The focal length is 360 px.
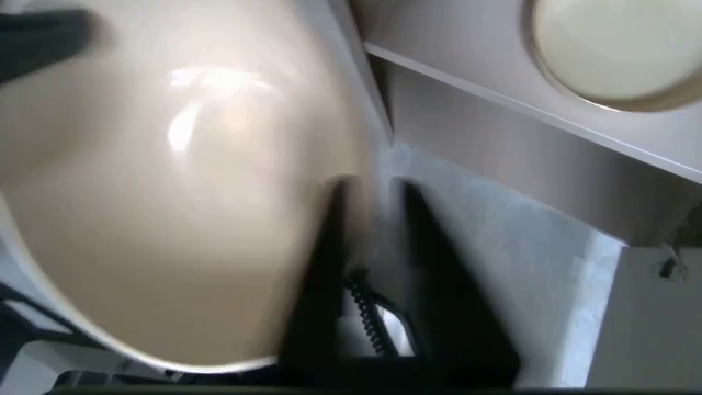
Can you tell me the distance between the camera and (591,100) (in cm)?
24.9

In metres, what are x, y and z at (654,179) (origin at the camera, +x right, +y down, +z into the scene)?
(0.386, -0.020, 0.451)

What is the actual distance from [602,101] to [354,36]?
19.2 cm

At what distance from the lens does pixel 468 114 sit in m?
0.513

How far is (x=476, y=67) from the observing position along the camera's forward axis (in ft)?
0.892

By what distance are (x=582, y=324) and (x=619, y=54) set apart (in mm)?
547

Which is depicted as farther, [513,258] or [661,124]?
[513,258]

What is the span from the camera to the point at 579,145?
1.552 feet

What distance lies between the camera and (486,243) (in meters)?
0.685

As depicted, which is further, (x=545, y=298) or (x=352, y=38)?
(x=545, y=298)

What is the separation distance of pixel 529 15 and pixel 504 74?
0.050 m

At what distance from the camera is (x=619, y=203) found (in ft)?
1.509

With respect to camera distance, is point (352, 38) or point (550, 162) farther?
point (550, 162)

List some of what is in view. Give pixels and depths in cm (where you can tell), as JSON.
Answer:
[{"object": "plate", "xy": [614, 49], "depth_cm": 25.0}, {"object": "bowl", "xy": [165, 198]}]

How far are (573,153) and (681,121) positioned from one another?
0.253 meters

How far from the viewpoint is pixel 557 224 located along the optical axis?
0.649m

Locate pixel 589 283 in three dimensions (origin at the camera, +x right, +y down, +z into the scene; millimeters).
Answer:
(421, 155, 626)

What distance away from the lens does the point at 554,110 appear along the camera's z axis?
25.3 cm
